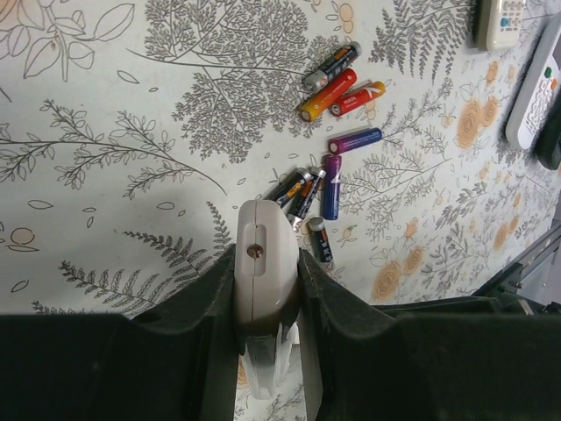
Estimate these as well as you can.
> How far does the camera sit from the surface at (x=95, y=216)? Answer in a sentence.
From the lens, the surface at (x=95, y=216) is about 149 millimetres away.
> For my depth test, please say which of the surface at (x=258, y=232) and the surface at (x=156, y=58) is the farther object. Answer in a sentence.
Of the pair the surface at (x=258, y=232) and the surface at (x=156, y=58), the one farther out is the surface at (x=156, y=58).
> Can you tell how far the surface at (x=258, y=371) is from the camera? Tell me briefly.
The depth of the surface at (x=258, y=371) is 130 millimetres.
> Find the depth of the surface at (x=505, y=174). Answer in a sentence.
The surface at (x=505, y=174) appears at a camera distance of 417 millimetres.
